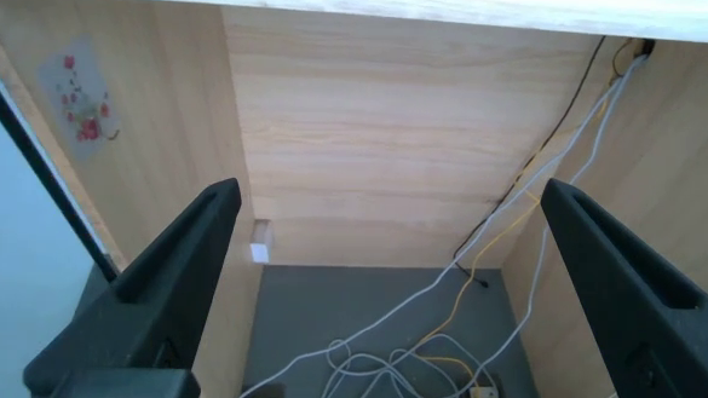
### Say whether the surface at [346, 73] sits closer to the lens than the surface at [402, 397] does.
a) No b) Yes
b

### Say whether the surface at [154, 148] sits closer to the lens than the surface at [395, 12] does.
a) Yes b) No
b

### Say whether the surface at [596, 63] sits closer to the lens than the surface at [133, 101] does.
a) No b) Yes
a

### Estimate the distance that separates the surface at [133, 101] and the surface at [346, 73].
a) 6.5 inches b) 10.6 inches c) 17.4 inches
c

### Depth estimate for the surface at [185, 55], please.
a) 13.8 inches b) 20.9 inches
b

